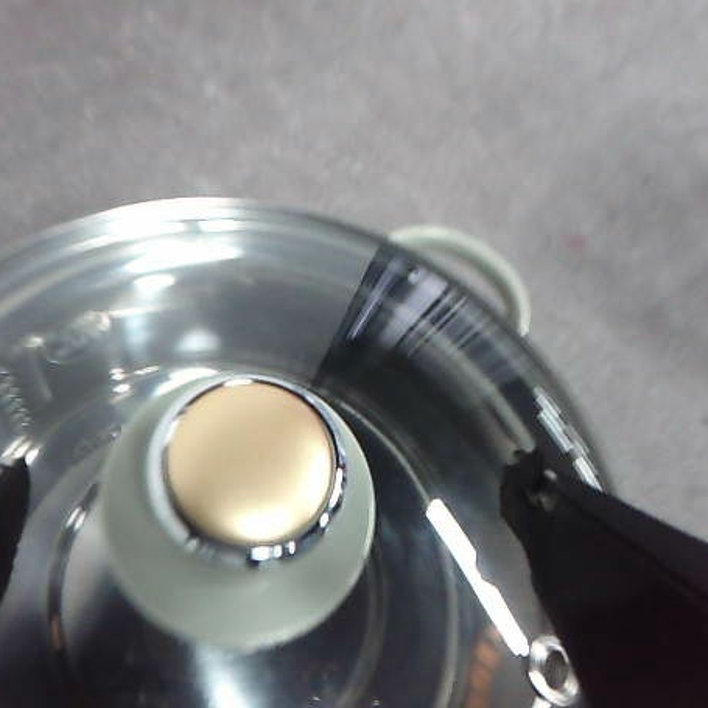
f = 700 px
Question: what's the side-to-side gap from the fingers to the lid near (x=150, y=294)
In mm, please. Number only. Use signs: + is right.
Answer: -45

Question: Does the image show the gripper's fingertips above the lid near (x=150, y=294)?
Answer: no

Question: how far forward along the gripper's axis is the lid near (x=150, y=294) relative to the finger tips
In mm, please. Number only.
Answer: 142

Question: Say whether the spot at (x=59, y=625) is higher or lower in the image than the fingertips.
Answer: lower

